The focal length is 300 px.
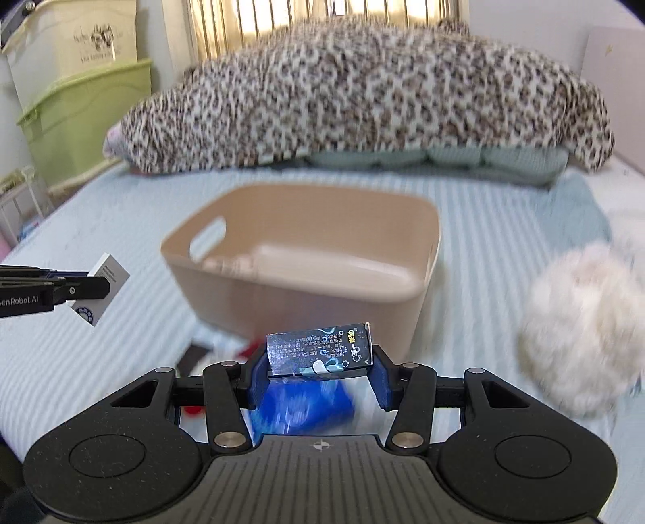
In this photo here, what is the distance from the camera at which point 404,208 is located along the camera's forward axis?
37.0 cm

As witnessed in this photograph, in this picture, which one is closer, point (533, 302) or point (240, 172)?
point (533, 302)

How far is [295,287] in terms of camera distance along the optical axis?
237mm

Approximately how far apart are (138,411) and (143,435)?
1.1 cm

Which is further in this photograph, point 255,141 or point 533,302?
point 255,141

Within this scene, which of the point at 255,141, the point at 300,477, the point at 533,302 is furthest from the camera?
the point at 255,141

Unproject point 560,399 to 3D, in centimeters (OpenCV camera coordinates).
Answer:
(24.3, 11.7, 21.4)

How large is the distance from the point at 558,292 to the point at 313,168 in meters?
0.635

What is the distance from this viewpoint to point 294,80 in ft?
1.927

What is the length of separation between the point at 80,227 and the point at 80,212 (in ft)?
0.518

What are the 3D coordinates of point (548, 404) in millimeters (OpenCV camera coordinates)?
(243, 129, 233)

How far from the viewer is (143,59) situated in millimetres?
1058

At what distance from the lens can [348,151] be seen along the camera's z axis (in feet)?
2.180

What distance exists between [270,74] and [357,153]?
301mm

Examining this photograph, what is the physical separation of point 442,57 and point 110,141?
1074 millimetres

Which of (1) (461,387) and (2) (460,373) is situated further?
(2) (460,373)

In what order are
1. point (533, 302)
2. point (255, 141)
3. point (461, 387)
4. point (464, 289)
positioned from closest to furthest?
1. point (461, 387)
2. point (533, 302)
3. point (464, 289)
4. point (255, 141)

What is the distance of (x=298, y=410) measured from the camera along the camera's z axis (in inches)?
9.36

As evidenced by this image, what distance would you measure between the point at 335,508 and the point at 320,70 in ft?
2.426

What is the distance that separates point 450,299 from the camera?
36.1cm

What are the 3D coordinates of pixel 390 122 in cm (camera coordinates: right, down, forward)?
(15.7, -35.5, 58.7)

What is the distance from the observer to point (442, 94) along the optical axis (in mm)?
515

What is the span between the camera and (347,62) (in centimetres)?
54.7
